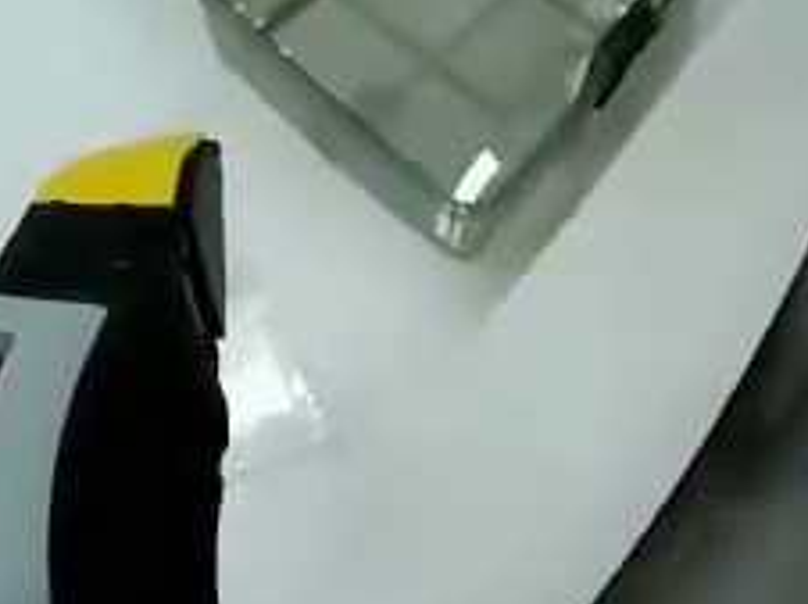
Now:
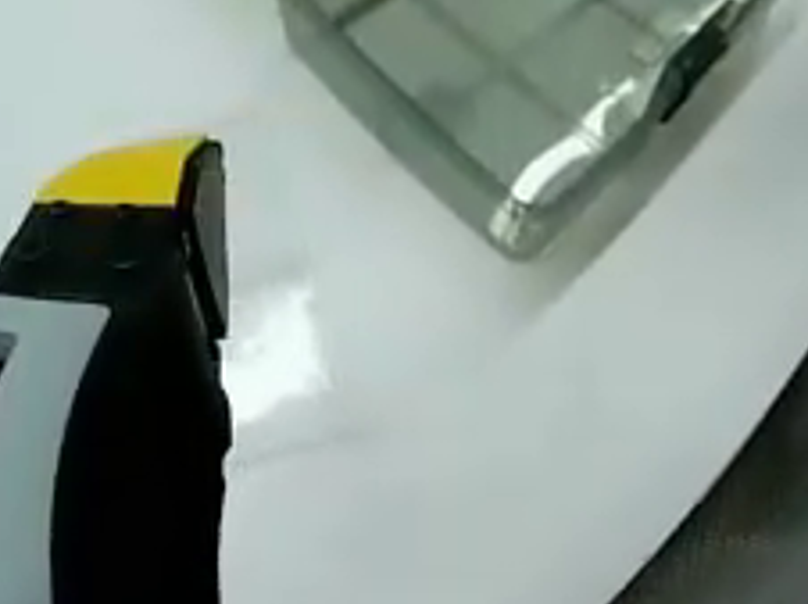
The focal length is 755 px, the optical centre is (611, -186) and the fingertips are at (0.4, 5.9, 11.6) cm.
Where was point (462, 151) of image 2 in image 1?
[397, 153]
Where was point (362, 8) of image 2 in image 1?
[288, 12]
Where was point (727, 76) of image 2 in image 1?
[661, 57]
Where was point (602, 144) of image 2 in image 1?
[537, 135]
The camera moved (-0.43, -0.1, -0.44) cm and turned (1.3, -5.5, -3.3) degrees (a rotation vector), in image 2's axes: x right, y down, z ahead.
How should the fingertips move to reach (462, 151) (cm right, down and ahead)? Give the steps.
Same point in image 1: (397, 153)
Lens distortion: too large to triangulate
Depth by eye ≈ 17.3 cm
Right of the camera ≈ -3.7 cm
Down from the camera ≈ 8.5 cm
From the fingertips = (right, down, depth) - fingertips = (-3.7, 8.5, 17.3) - (0.4, 5.9, 11.6) = (-4.1, 2.6, 5.7) cm
Between the fingers? no
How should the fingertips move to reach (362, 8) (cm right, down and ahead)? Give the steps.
Same point in image 1: (288, 12)
Lens distortion: too large to triangulate
Depth by eye ≈ 25.3 cm
Right of the camera ≈ -8.9 cm
Down from the camera ≈ 7.0 cm
From the fingertips = (right, down, depth) - fingertips = (-8.9, 7.0, 25.3) - (0.4, 5.9, 11.6) = (-9.3, 1.1, 13.7) cm
Between the fingers? no
